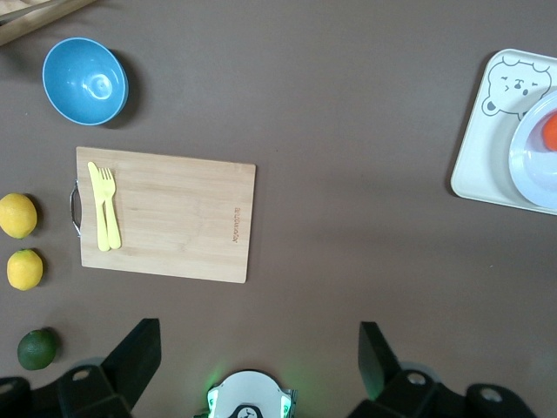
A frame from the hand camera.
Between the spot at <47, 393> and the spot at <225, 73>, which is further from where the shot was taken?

The spot at <225, 73>.

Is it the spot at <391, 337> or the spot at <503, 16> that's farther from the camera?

The spot at <391, 337>.

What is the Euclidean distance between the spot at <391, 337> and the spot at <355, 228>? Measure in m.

0.263 m.

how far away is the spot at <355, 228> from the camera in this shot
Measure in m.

0.666 m.

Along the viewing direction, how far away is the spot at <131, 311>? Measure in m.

0.710 m.

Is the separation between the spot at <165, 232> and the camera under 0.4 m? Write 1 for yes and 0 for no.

0

